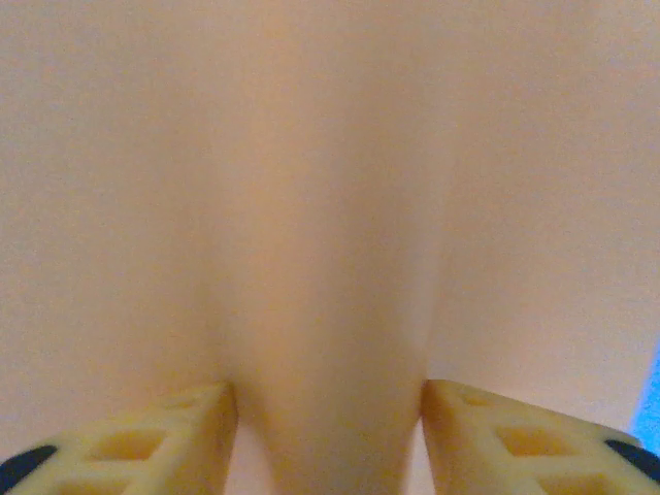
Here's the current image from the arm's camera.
Query: What's the distance from my viewpoint to the paper at (330,206)?
Result: ~8.1 cm
Query: distance camera the spot at (88,34)
Result: ~6.9 cm
Query: Let me know the depth of the spot at (34,418).
Result: ~9.5 cm
Query: Check whether the spot at (579,204) lies at a greater depth than the spot at (608,459). (yes/no)
Result: yes
Query: How far away does the spot at (249,237) sit from the point where this was shot?
Result: ~8.3 cm
Query: Say the depth of the spot at (472,94).
Result: ~7.5 cm
Query: Estimate the distance between the camera and the spot at (489,350).
Result: ~9.4 cm
